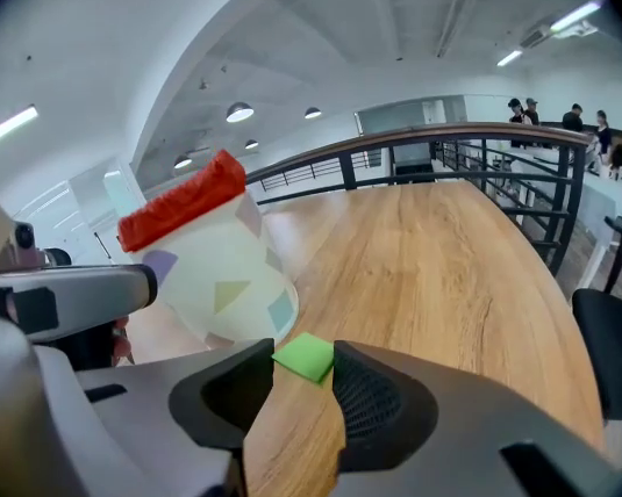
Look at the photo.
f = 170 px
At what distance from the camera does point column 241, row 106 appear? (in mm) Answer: I'd estimate 2517 millimetres.
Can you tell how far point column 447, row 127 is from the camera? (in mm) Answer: The depth is 599 millimetres.
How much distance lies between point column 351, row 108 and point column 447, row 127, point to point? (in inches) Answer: Looks like 252.0 inches.
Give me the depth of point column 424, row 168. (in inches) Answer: 186.5 inches, roughly.
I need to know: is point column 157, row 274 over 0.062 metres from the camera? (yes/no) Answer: yes
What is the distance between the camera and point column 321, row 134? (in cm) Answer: About 617.9 centimetres.
